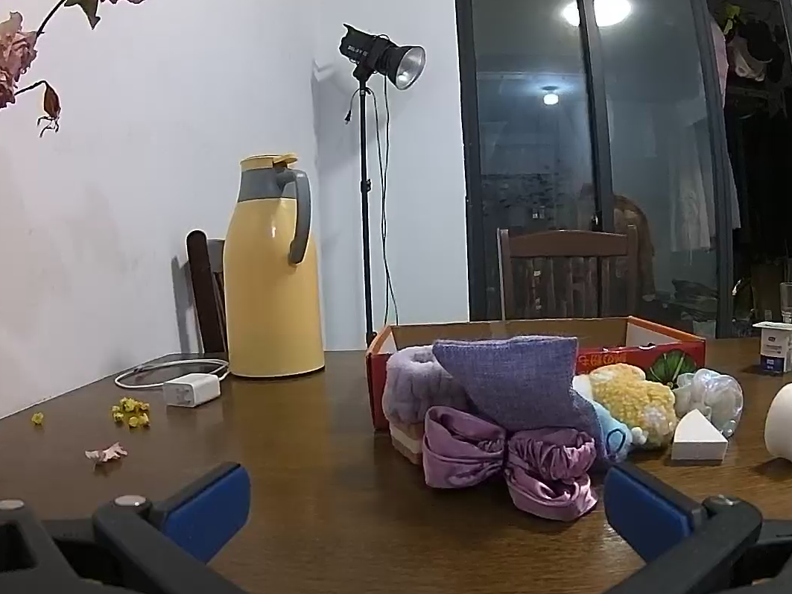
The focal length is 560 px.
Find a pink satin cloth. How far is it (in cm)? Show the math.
Location: (545, 466)
Edges: (423, 450), (589, 478)
Apparent size = √((589 - 423)² + (478 - 450)²) = 168 px
Real size ≈ 10.5 cm
Depth = focal length · real size / apparent size = 560 · 10.5 / 168 = 35.0 cm
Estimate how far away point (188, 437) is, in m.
0.482
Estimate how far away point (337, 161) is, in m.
2.120
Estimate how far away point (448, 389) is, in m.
0.360
